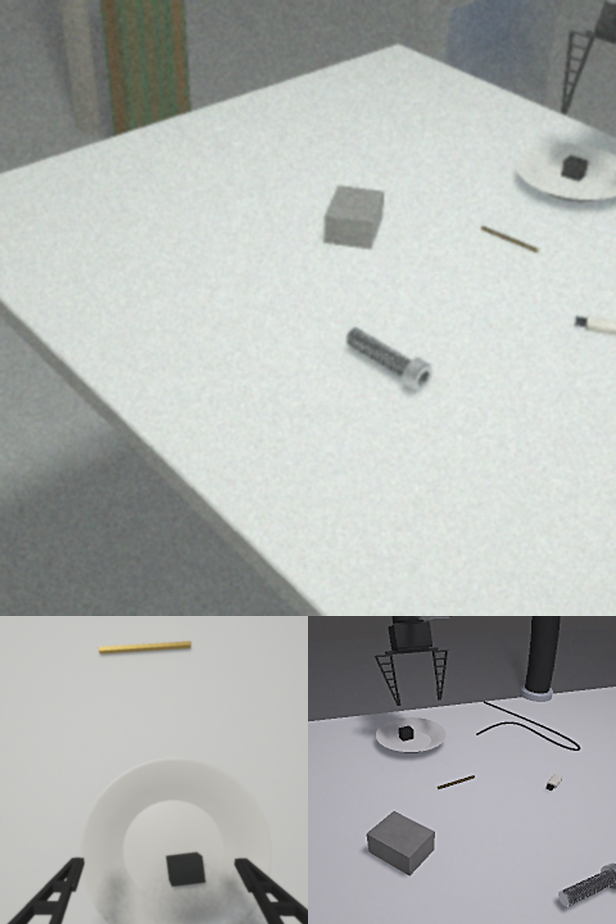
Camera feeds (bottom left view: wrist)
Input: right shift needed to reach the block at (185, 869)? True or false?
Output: true
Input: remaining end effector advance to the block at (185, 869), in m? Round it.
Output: The block at (185, 869) is 0.05 m ahead.
